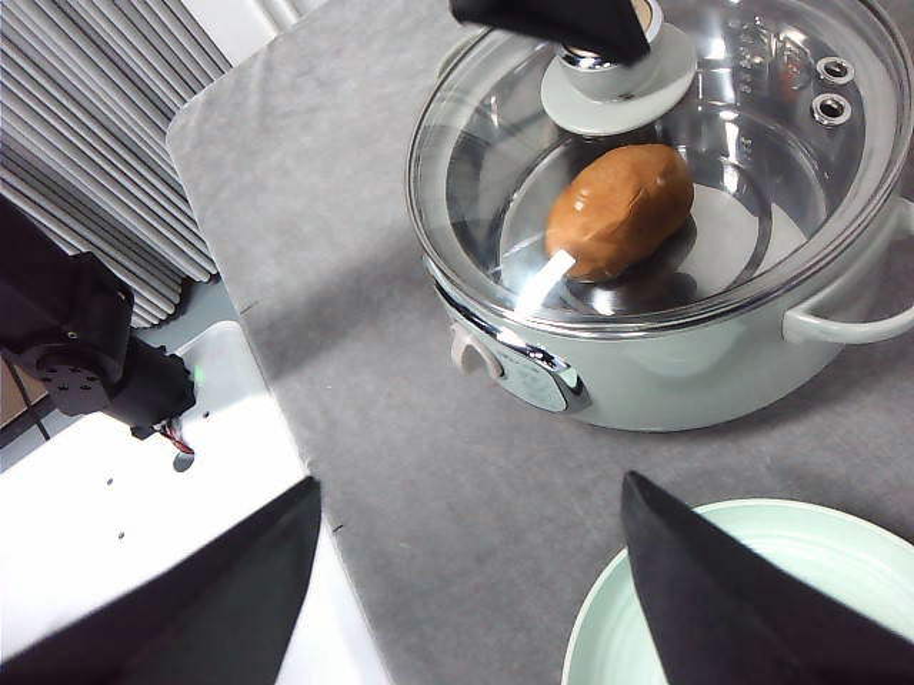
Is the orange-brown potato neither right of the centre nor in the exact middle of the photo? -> no
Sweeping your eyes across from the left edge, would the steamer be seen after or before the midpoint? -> after
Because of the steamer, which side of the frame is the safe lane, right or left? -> left
